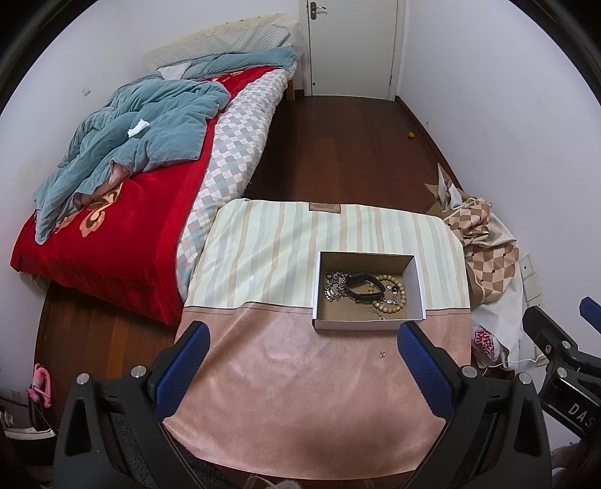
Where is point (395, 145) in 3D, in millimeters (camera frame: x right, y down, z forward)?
(665, -781, 1416)

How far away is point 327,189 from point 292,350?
0.983 meters

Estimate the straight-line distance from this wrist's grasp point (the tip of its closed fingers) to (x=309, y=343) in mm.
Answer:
275

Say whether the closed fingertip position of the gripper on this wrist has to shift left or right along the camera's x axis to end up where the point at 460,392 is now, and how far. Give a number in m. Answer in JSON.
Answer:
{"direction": "right", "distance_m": 0.057}

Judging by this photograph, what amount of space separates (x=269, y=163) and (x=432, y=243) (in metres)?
1.142

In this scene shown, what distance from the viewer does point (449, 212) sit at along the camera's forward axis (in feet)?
2.584

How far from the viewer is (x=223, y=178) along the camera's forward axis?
1.932 feet

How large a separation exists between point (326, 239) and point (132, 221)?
487 mm

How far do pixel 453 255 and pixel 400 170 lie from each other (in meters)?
1.024

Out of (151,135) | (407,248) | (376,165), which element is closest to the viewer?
(407,248)

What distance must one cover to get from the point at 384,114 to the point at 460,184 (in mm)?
1056

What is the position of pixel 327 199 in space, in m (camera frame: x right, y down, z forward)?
(0.129, -0.284, 1.156)

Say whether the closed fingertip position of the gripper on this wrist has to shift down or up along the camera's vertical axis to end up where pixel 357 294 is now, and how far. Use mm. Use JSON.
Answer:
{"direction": "down", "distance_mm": 34}

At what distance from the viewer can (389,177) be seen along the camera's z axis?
48.86 inches

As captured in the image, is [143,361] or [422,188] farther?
[422,188]

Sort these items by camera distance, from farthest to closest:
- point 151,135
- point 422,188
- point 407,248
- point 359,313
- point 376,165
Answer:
1. point 376,165
2. point 422,188
3. point 151,135
4. point 407,248
5. point 359,313

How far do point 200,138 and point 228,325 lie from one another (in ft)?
1.900

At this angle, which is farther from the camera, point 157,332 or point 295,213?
point 157,332

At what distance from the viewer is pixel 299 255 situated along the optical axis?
45.6 cm

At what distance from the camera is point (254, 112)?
2.632 ft

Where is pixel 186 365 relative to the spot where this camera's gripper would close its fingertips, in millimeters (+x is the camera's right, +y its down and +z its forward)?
(-49, 12, -50)

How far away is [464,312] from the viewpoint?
0.382m

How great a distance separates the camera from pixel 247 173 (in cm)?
65.3

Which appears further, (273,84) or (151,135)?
(273,84)

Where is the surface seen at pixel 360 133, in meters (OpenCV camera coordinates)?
(0.427, -0.897, 1.496)

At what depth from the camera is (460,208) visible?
755 mm

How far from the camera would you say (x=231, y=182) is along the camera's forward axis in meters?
0.599
